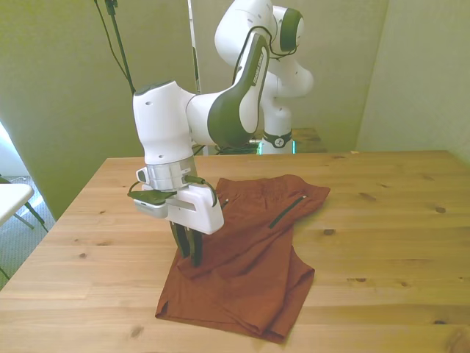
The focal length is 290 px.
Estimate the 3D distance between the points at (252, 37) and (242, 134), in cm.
21.7
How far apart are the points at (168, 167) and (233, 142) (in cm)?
11.7
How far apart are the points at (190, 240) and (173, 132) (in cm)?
20.6
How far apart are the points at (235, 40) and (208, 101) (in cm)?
16.9
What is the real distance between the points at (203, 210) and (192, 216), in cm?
4.0
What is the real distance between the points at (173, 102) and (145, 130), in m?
0.065
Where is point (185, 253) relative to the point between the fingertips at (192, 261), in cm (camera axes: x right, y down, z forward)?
-1.4, -1.5, 0.4
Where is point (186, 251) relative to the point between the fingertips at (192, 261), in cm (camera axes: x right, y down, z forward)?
-1.3, -2.0, 0.5
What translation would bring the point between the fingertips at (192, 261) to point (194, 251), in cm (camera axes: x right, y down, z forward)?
1.0, -3.0, -3.6
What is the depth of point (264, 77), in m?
0.565
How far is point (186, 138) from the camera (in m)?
0.500
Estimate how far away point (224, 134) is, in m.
0.486
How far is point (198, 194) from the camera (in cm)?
47.2
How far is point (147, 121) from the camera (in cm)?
46.5
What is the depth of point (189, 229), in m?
0.537
